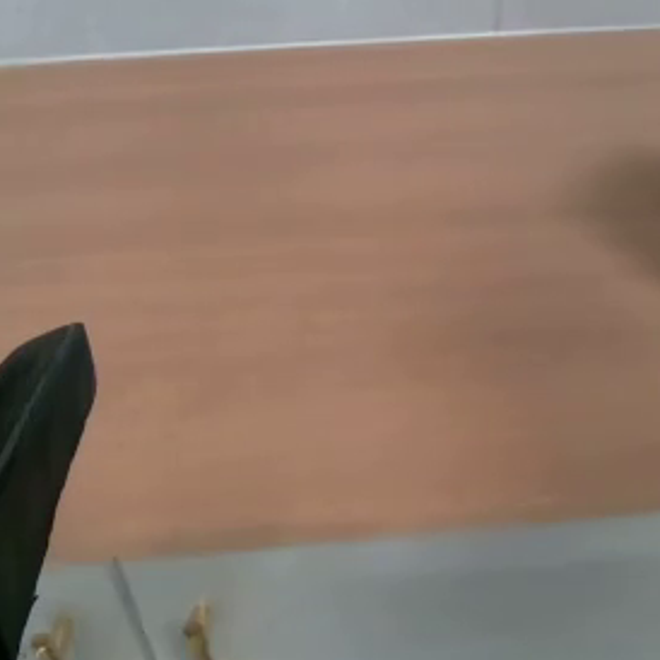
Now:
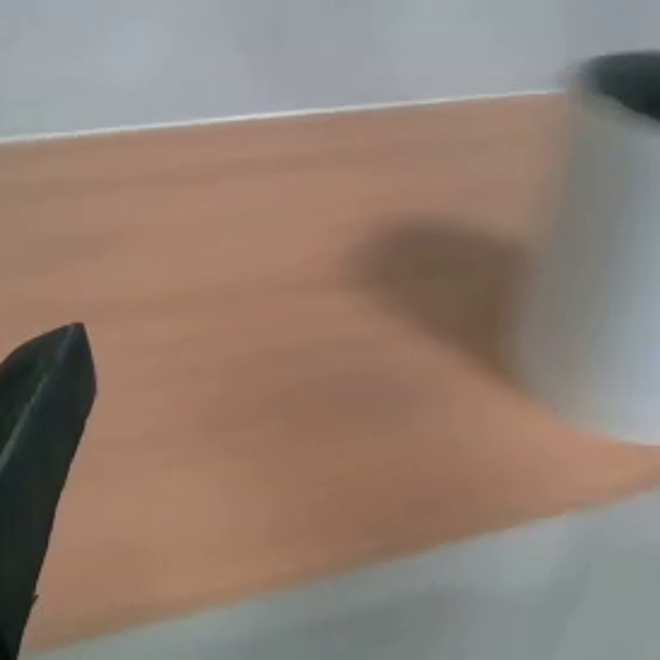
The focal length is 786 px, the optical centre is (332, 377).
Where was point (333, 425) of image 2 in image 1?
[533, 361]
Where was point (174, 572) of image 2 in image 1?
[346, 487]
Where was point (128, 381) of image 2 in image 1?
[323, 290]
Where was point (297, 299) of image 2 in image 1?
[509, 226]
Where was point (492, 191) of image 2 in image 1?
out of view
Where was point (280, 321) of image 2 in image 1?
[488, 246]
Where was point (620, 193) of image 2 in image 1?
out of view
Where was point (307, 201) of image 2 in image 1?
[531, 124]
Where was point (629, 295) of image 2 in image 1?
out of view
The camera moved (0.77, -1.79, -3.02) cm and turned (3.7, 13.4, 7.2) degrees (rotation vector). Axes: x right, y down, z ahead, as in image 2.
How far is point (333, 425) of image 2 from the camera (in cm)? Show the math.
Match in image 1: (533, 361)
Lens distortion: small
Without the rotation = (533, 361) rotated by (-3.7, -13.4, -7.2) degrees = (345, 399)
Parallax in y = 399 − 425 = -26 px
Pixels from centre = 399 − 377 = 22 px
Depth = (focal length × move down − pixels from centre × move ahead) ÷ parallax = (786 × (-1.79) − 22 × (-3.02)) ÷ (-26) = (-1406.94 − (-66.44)) ÷ (-26) = -1340.5 ÷ (-26) = 51.6 cm
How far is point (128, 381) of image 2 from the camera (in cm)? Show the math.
Match in image 1: (323, 290)
Lens distortion: small
Without the rotation = (323, 290) rotated by (-3.7, -13.4, -7.2) degrees = (128, 353)
Parallax in y = 353 − 381 = -28 px
Pixels from centre = 353 − 377 = -24 px
Depth = (focal length × move down − pixels from centre × move ahead) ÷ parallax = (786 × (-1.79) − (-24) × (-3.02)) ÷ (-28) = (-1406.94 − 72.48) ÷ (-28) = -1479.42 ÷ (-28) = 52.8 cm
